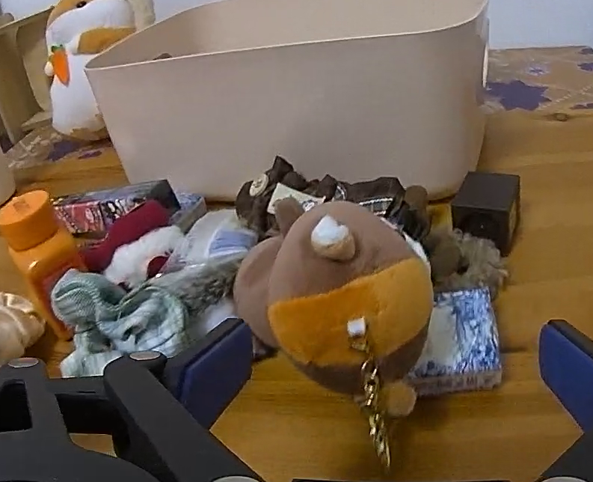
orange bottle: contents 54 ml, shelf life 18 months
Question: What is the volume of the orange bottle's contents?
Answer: 54 ml

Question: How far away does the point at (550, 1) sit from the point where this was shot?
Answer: 22.0 inches

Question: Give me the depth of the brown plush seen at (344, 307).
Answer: 6.0 inches

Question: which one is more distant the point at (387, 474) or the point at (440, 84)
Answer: the point at (440, 84)

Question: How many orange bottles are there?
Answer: One

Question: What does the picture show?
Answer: A brown and orange plush with a gold chain is in front of a gripper's jaws, with a pile of small toys, boxes and an orange bottle on a wooden table before a large beige bin.

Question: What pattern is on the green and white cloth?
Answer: Checked or plaid

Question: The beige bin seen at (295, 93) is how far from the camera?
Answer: 11.9 inches

